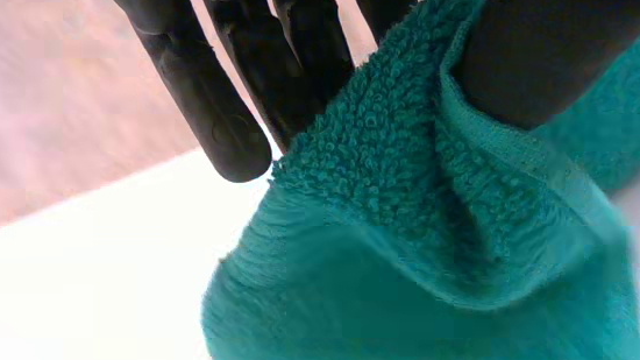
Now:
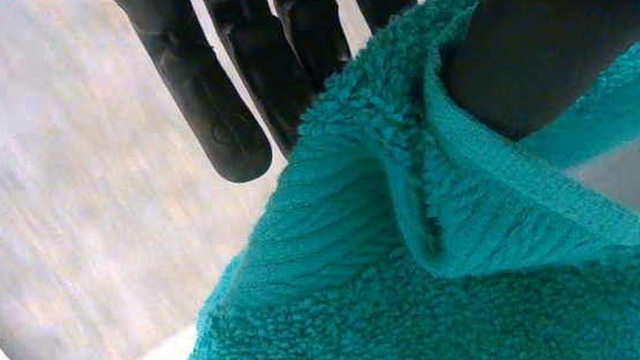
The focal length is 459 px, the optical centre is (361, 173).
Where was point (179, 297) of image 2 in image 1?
[74, 163]
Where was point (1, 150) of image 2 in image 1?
out of view
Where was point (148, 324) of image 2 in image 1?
[39, 183]
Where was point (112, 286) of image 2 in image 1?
[3, 138]
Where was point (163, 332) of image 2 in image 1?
[54, 194]
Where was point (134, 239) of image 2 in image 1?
[31, 96]
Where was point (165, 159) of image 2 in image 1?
[74, 20]
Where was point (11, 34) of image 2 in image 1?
out of view
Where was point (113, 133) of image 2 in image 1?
out of view
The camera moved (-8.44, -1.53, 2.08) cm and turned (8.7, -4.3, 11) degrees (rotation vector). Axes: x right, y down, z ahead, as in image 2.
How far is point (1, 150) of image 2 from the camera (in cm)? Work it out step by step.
In image 1: out of view, so can't triangulate
Depth ≈ 54.0 cm
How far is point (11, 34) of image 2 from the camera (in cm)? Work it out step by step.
In image 1: out of view, so can't triangulate
Depth ≈ 53.4 cm
